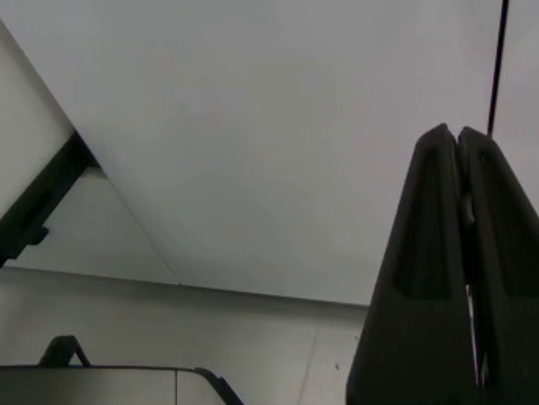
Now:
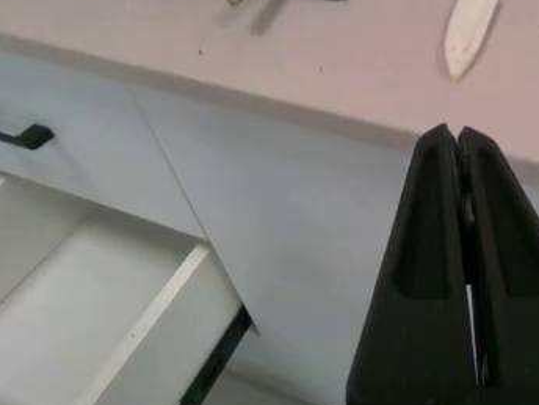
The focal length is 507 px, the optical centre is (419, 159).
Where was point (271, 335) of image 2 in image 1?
[124, 177]
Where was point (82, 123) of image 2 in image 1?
out of view
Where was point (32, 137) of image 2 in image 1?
out of view
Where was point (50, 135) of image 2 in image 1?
out of view
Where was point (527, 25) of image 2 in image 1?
out of view
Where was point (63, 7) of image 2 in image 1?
out of view
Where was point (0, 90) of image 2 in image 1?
out of view
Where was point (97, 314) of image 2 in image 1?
out of view
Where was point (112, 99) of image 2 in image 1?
out of view
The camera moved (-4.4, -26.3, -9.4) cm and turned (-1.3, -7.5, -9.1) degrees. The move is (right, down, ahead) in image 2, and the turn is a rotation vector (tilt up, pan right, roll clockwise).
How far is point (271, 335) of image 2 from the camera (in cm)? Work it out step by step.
Match in image 1: (124, 177)
Lens distortion: small
With the camera's turn undone = (124, 177) rotated by (1.3, 7.5, 9.1) degrees = (208, 126)
Shift in y = 126 - 335 = -209 px
Pixels from centre = 126 - 159 = -33 px
Depth = (focal length × move down - pixels from centre × move ahead) / shift = (507 × (-26.3) - (-33) × (-9.4)) / (-209) = (-13334.1 - 310.2) / (-209) = -13644.3 / (-209) = 65.3 cm
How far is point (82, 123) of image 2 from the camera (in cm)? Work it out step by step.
Match in image 1: out of view, so can't triangulate
Estimated depth ≈ 43.4 cm
